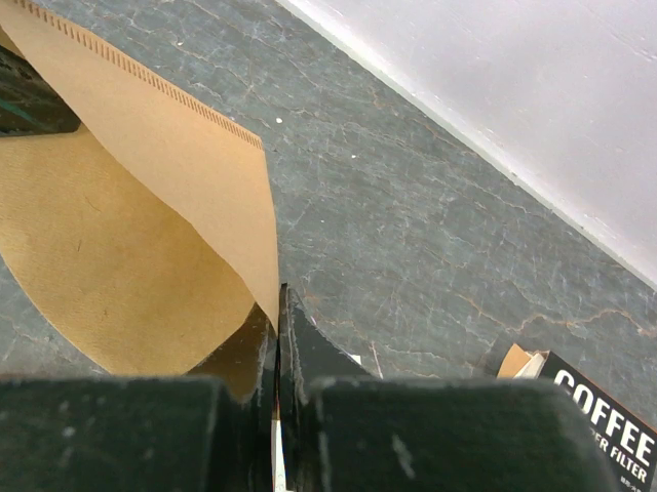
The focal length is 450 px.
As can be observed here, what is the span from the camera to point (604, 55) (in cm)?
45.8

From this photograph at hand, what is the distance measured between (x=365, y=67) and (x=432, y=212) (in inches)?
8.59

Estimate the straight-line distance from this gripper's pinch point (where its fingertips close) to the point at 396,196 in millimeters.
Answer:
400

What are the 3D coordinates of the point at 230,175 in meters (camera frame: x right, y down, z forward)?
(-0.031, -0.022, 0.137)

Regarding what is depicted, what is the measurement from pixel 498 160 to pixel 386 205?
17.8 cm

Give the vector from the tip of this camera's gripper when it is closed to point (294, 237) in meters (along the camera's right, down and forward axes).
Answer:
(-0.021, -0.027, 0.327)

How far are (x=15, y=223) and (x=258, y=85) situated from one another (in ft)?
1.51

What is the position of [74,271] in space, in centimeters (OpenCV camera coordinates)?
(-7.7, 0.8, 12.7)

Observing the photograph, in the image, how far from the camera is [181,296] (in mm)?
140

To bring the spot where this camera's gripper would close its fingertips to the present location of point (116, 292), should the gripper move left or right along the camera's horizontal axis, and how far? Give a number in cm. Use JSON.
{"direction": "left", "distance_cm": 5.0}

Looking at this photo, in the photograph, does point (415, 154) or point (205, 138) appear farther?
point (415, 154)

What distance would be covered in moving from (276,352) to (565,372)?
432 millimetres

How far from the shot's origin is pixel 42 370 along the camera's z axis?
36.4 cm

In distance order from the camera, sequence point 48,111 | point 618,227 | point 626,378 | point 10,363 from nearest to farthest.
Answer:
1. point 48,111
2. point 10,363
3. point 626,378
4. point 618,227

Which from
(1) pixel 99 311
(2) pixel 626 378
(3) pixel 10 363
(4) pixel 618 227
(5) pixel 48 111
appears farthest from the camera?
(4) pixel 618 227

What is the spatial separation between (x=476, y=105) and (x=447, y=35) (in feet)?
0.30

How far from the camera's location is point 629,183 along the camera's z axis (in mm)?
533

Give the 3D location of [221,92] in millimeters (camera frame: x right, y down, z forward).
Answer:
(-128, -182, 517)

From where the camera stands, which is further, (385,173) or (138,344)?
(385,173)

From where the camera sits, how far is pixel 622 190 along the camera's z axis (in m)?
0.54

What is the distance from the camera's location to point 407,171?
21.56 inches

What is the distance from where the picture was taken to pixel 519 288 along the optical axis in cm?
53.0

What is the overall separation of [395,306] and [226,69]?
346 millimetres

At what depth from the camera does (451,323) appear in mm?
490

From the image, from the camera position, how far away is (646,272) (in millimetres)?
584

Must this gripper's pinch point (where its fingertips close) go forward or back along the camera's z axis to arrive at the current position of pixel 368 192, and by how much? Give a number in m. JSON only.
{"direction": "forward", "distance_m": 0.373}

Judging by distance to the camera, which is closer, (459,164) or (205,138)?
(205,138)
